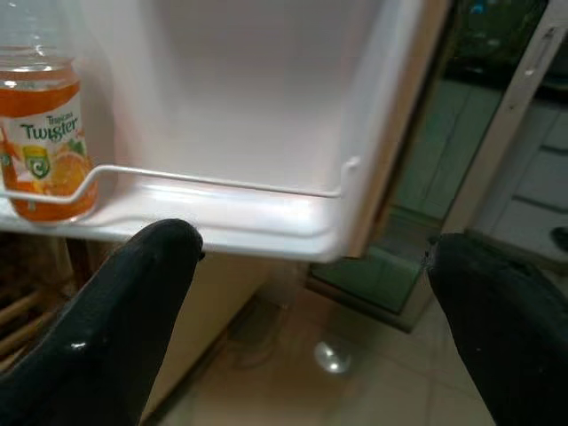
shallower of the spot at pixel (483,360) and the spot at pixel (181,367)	the spot at pixel (483,360)
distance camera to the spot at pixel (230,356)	35.9 inches
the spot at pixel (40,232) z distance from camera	10.5 inches
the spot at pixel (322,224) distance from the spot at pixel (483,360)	8.4 inches
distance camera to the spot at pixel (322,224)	11.4 inches
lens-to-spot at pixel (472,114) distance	33.2 inches
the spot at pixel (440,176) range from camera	35.8 inches
